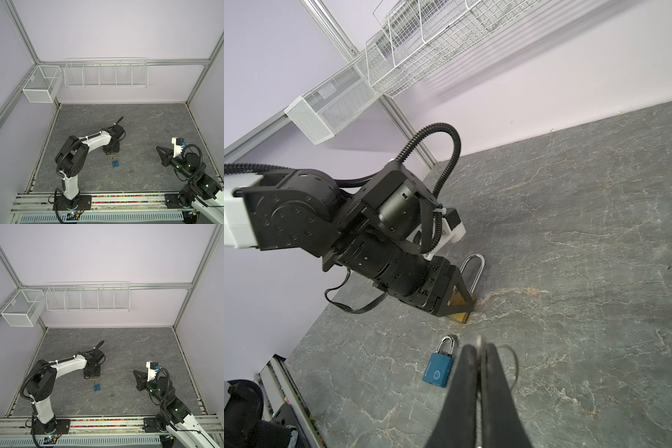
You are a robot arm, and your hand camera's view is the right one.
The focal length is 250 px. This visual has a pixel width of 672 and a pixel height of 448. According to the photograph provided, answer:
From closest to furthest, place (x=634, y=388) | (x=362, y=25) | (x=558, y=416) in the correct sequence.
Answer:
(x=634, y=388)
(x=558, y=416)
(x=362, y=25)

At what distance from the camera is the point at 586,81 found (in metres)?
0.506

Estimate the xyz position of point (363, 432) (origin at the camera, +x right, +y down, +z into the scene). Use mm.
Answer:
(-117, 280, 386)

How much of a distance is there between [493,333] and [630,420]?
171mm

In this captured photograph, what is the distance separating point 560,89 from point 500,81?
0.154 m

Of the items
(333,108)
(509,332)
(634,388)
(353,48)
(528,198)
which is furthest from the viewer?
(353,48)

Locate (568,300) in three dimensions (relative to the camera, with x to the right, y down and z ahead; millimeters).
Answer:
(157, 93, 311)

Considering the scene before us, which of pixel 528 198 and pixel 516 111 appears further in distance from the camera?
pixel 516 111

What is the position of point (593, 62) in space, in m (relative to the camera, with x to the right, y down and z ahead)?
(0.302, -0.312, 0.477)

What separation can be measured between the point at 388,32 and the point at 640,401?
828mm

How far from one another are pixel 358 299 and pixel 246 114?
0.508 m

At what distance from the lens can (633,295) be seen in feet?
0.873

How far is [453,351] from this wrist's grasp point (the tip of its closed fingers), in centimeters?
30.8

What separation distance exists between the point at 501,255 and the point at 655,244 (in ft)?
0.735

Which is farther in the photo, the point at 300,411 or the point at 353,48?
the point at 353,48

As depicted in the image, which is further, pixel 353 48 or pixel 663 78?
pixel 353 48

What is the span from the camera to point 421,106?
2.768ft

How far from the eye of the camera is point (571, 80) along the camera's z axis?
0.524 metres

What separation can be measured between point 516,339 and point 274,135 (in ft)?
2.461

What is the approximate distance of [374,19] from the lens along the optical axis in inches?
27.07

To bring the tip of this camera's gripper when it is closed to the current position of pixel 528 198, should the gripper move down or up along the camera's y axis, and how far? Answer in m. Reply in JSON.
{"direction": "up", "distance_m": 0.096}

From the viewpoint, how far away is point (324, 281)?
2.553 ft

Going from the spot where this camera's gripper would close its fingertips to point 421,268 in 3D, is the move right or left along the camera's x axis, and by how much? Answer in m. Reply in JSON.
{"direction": "left", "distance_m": 0.042}

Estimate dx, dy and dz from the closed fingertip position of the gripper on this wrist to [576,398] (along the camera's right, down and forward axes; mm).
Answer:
(120, 117, 150)

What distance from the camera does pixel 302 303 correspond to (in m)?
0.744

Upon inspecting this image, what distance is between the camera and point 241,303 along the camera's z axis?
669 millimetres

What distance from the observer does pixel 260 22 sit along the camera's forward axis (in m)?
0.692
